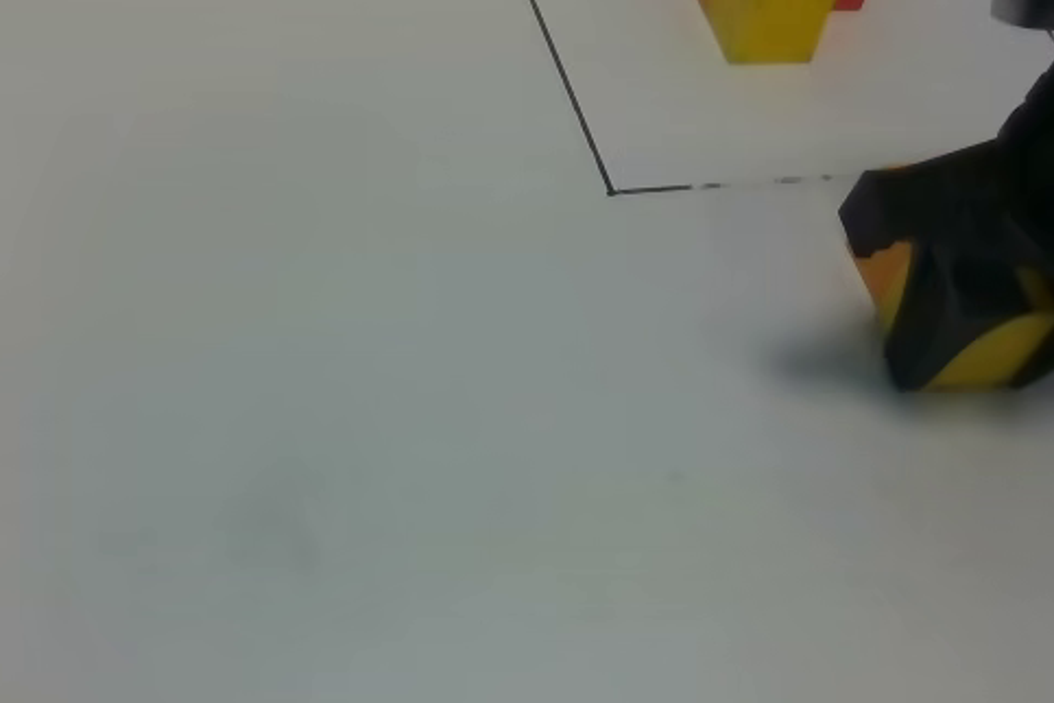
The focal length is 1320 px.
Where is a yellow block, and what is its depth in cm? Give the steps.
Pixel: (762, 16)
Opposite edges: (710, 18), (825, 18)
Span in pixels = 825 - 710 = 115 px
Real span ≈ 5.2 cm
Depth = focal length * real span / span in pixels = 1320 * 5.2 / 115 = 59.7 cm
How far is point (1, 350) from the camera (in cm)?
46.0
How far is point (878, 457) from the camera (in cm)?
46.5
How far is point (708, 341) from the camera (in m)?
0.49
